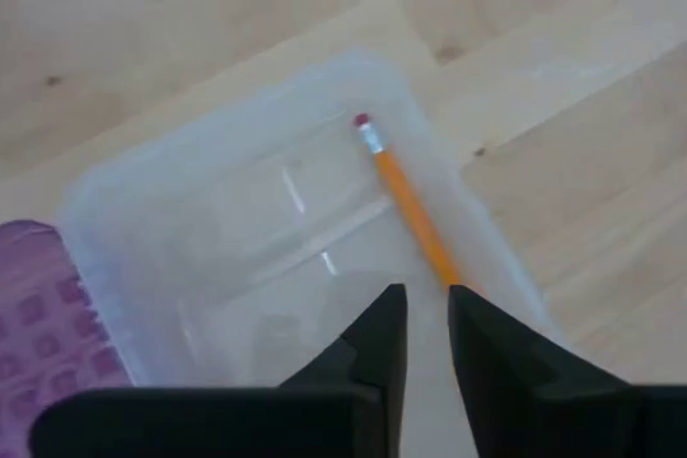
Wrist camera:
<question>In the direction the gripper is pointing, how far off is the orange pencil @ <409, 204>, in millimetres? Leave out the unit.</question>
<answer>81</answer>
